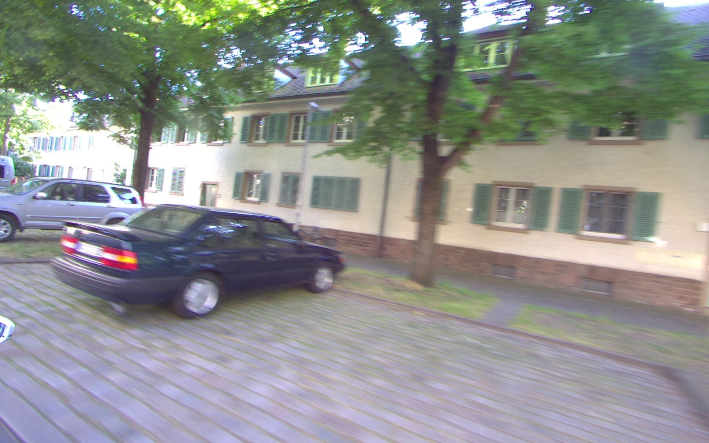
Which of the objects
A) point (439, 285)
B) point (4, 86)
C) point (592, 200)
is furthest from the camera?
point (4, 86)

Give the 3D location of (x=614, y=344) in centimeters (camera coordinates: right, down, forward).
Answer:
(402, 170, 567)

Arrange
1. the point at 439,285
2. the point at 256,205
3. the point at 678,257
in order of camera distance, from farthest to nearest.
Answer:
the point at 256,205
the point at 678,257
the point at 439,285

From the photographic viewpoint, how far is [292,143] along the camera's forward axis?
1718 cm

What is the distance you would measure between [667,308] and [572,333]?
6200 millimetres

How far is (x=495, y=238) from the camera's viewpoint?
12.3 meters

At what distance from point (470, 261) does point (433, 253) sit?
4.81 m

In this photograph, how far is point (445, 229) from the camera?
1317cm

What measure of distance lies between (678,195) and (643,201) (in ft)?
2.57

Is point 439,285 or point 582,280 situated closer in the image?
point 439,285

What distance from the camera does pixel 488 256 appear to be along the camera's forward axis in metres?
12.3

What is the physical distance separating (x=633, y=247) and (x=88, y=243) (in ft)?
41.7

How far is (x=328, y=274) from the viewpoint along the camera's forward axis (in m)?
7.20

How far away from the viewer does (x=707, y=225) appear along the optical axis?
31.6 feet

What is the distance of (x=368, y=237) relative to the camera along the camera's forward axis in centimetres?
1464

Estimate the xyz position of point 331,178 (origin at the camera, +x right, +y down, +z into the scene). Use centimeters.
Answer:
(-108, -223, 1585)

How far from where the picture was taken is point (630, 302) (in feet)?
33.5

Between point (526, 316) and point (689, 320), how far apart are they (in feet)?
16.3

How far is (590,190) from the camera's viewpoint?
11055mm

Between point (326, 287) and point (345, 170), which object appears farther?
point (345, 170)

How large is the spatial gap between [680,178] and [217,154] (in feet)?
62.7

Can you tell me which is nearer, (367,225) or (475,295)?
(475,295)

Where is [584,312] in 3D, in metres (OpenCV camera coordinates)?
(4.91, 1.68, 7.83)
